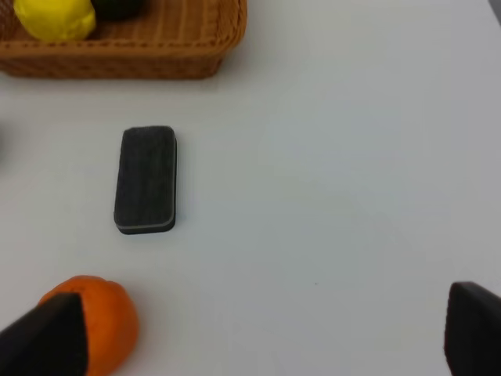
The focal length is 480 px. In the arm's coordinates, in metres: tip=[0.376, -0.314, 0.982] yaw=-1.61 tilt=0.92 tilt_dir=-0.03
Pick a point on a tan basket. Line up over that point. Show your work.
Tan basket: at (162, 45)
Where the gripper would land: below the picture
Gap right in the picture ≈ -0.078 m
Gap up in the picture ≈ 0.304 m
Picture right, in the arm's axes = (cos(yaw), sin(yaw)) = (cos(-1.61), sin(-1.61)) = (-0.039, -0.999)
Picture up, in the arm's axes = (-sin(yaw), cos(yaw)) = (0.999, -0.039)
Move = gap right × picture right + gap up × picture up = -0.078 × (-0.039, -0.999) + 0.304 × (0.999, -0.039) = (0.307, 0.066) m
New position = tip + move = (0.376, -0.314) + (0.307, 0.066) = (0.683, -0.248) m
Length of the move = √(0.307² + 0.066²) = 0.314 m
Lined up before moving (within 0.02 m)? 0.314 ≥ 0.02, so no
